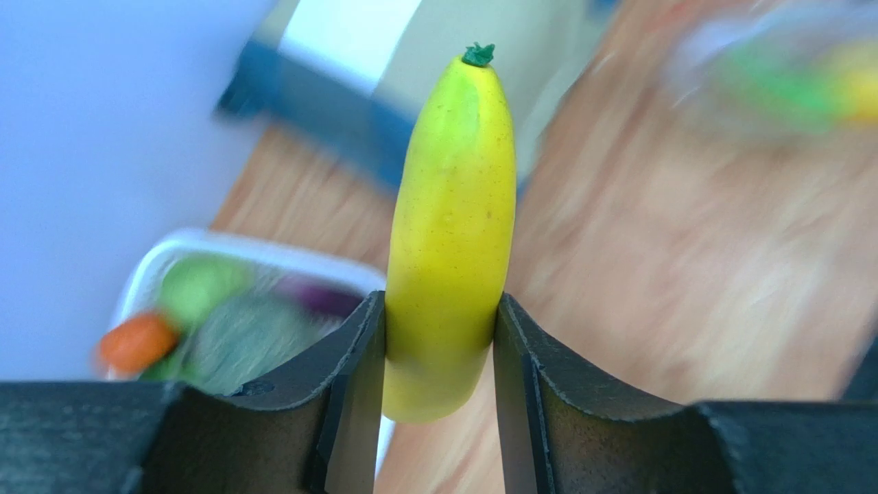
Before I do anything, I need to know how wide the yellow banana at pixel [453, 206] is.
0.033 metres.
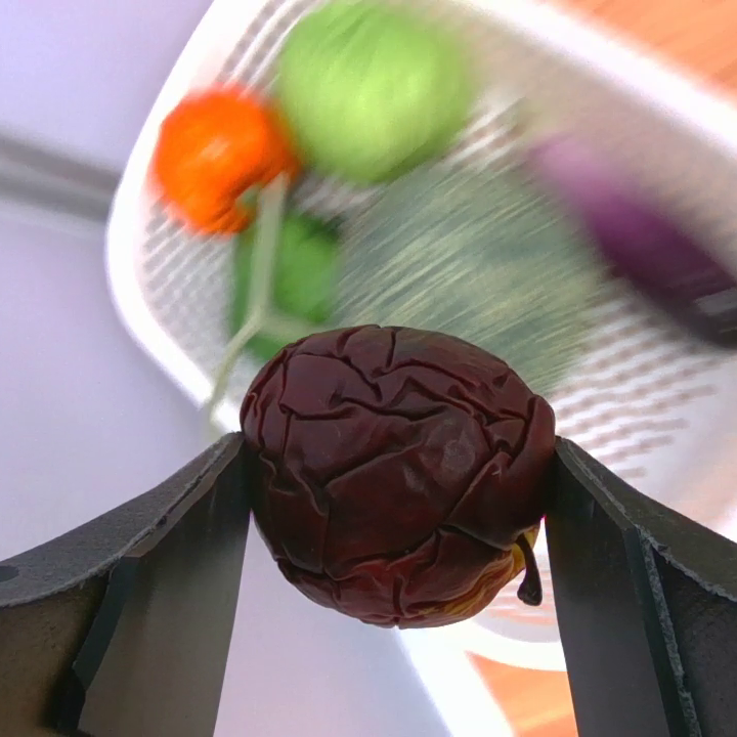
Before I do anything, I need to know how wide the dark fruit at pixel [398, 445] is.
0.057 metres.
